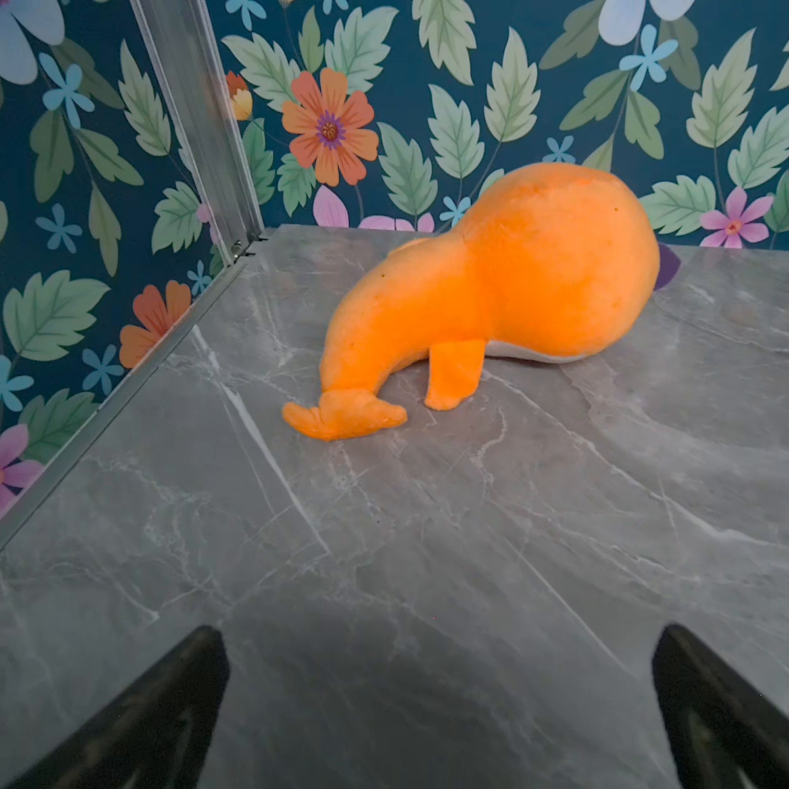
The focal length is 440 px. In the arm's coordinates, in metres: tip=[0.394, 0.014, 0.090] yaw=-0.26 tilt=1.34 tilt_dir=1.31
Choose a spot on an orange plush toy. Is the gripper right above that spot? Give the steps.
Orange plush toy: pixel (536, 281)
Going straight down, the gripper lands at: (449, 756)
Gap right in the picture ≈ 0.046 m
Gap up in the picture ≈ 0.170 m
Picture right, in the arm's axes = (cos(yaw), sin(yaw)) = (cos(-0.26), sin(-0.26)) = (0.966, -0.257)
Picture up, in the arm's axes = (-sin(yaw), cos(yaw)) = (0.257, 0.966)
Move = gap right × picture right + gap up × picture up = 0.046 × (0.966, -0.257) + 0.170 × (0.257, 0.966) = (0.088, 0.152) m
New position = tip + move = (0.394, 0.014) + (0.088, 0.152) = (0.482, 0.166) m
Distance to move = √(0.088² + 0.152²) = 0.176 m
Lined up (within 0.02 m)? 0.176 ≥ 0.02, so no
